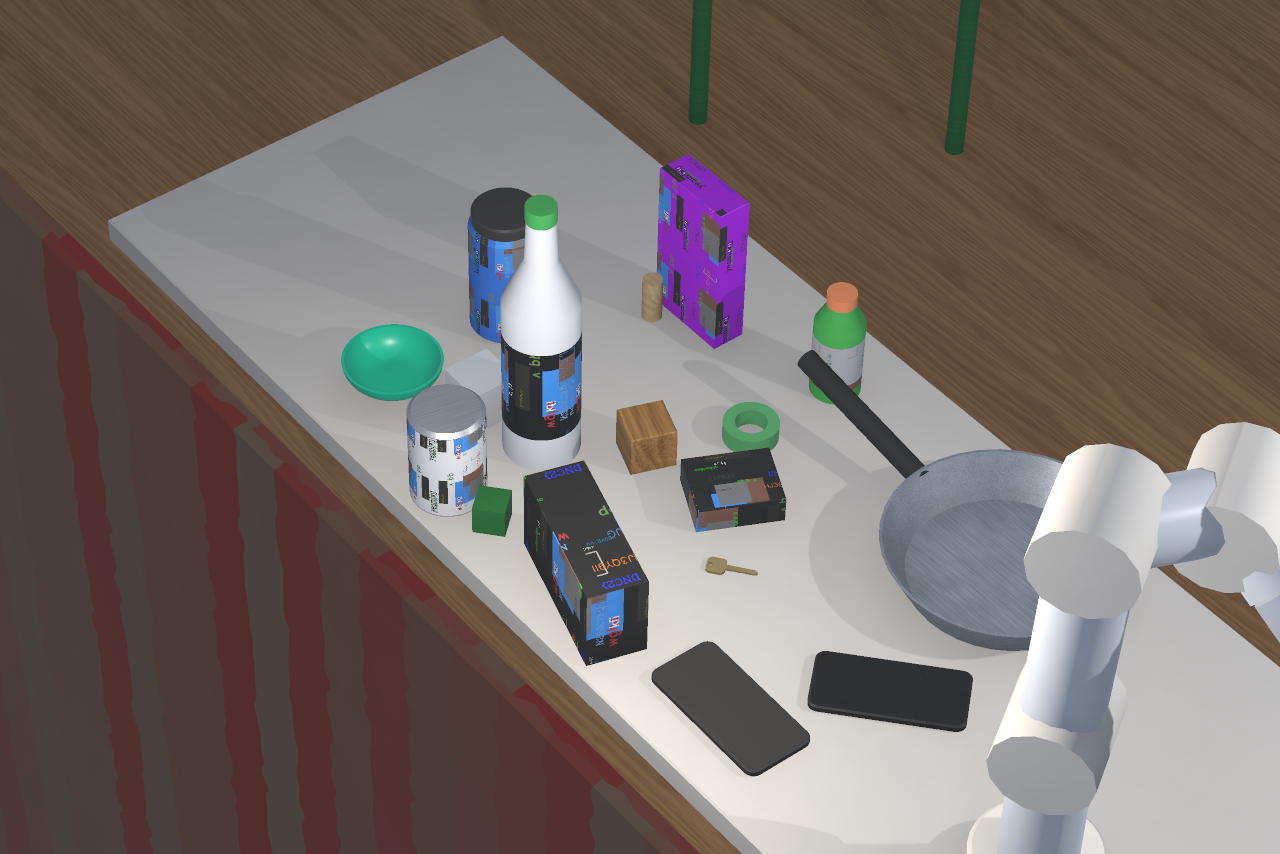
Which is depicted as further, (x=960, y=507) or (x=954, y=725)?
(x=960, y=507)

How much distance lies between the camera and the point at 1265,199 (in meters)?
4.817

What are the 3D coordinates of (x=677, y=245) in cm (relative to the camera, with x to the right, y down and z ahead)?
(3.7, -17.9, 328.4)

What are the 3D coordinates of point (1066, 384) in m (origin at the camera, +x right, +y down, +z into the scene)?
(0.580, -0.058, 4.531)

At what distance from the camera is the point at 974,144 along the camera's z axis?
4893 mm

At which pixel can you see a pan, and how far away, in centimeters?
(956, 527), 314.1 centimeters

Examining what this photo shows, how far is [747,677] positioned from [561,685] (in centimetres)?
115.0

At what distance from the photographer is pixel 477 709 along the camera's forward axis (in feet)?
7.465

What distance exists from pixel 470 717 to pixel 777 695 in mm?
743

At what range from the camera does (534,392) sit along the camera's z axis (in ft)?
10.231

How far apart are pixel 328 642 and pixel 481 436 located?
67.2cm

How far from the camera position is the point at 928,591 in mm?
3082

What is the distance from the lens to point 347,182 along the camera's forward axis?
3.488m

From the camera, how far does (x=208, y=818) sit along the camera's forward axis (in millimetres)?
2846

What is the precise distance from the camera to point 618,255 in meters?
3.414

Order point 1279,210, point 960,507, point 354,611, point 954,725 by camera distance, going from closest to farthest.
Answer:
point 354,611, point 954,725, point 960,507, point 1279,210

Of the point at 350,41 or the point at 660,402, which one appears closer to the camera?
the point at 660,402

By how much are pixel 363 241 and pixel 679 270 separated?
34.6cm
